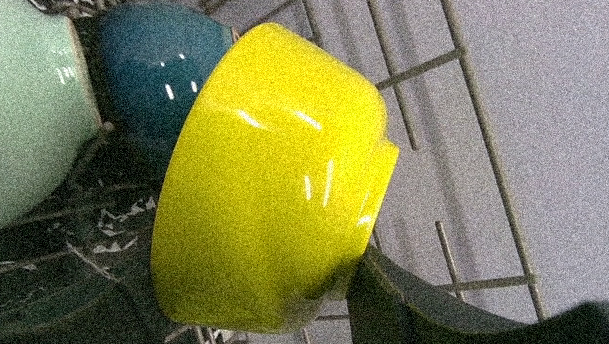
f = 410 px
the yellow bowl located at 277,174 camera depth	0.103 m
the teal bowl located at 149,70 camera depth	0.214 m
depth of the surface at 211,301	0.113 m
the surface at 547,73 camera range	0.211 m
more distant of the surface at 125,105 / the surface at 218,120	the surface at 125,105
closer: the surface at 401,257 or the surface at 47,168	the surface at 47,168
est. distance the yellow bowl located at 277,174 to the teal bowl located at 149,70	0.145 m
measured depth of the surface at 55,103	0.155 m
